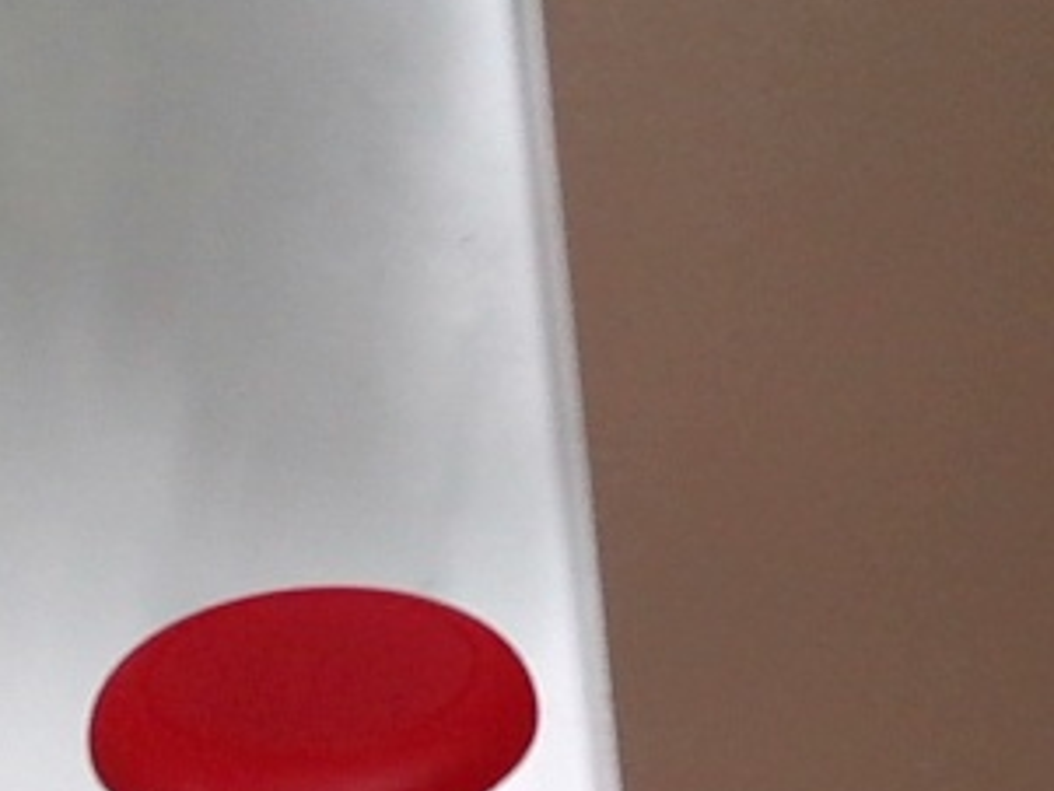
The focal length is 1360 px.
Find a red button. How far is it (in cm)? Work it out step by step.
Pixel: (306, 729)
Edge pixels: (92, 729), (534, 729)
Size in pixels = 534 - 92 = 442 px
Actual size ≈ 3.8 cm
Distance from the camera = focal length × actual size / size in pixels = 1360 × 3.8 / 442 = 11.7 cm
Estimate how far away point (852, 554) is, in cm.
42.3
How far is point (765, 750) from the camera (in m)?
0.424
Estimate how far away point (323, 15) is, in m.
0.254
